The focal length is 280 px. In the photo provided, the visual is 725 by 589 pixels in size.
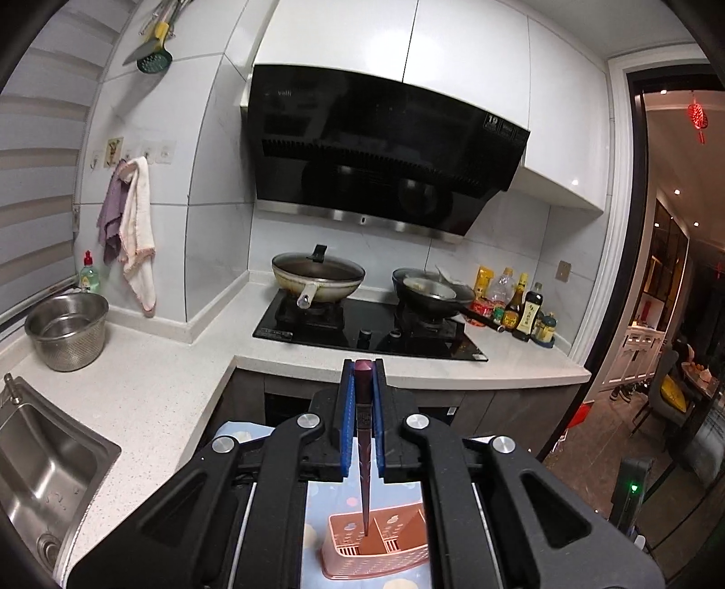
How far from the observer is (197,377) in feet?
1.718

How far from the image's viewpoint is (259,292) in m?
1.087

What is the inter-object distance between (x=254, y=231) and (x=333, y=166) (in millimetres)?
461

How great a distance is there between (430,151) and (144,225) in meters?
0.830

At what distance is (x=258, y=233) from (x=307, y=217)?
8.94 inches

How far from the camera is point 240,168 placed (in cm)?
81.6

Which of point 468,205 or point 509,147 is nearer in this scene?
point 509,147

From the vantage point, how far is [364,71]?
0.623 m

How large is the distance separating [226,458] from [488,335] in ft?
3.897

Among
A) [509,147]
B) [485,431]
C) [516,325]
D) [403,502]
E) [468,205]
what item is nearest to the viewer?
[403,502]

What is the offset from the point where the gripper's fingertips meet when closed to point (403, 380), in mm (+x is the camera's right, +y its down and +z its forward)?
(107, 198, 589)

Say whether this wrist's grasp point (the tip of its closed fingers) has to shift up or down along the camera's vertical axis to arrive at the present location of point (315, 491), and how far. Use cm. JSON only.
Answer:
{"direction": "down", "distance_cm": 30.9}

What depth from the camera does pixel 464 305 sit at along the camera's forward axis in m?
0.876

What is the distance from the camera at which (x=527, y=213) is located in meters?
1.220

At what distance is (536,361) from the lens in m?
0.918

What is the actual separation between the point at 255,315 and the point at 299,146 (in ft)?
1.901

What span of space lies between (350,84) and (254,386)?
0.891m

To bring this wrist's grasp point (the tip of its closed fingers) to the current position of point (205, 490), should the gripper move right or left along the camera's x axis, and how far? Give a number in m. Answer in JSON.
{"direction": "left", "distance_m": 0.037}

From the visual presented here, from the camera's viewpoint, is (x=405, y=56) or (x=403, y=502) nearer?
(x=403, y=502)

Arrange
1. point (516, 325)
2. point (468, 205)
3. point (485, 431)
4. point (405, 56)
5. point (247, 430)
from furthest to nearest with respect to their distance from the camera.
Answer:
point (516, 325) → point (468, 205) → point (485, 431) → point (405, 56) → point (247, 430)

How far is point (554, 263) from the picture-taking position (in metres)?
1.173

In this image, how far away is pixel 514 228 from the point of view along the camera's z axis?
1238 mm

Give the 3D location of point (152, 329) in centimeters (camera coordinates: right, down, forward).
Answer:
(-58.0, 9.8, 60.1)

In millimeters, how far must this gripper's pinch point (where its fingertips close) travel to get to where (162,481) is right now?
412

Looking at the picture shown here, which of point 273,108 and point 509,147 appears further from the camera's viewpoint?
point 509,147

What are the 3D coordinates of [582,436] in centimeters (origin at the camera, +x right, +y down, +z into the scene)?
(181.2, 118.1, 153.8)

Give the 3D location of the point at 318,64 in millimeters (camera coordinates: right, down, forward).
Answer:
(-129, -669, 600)
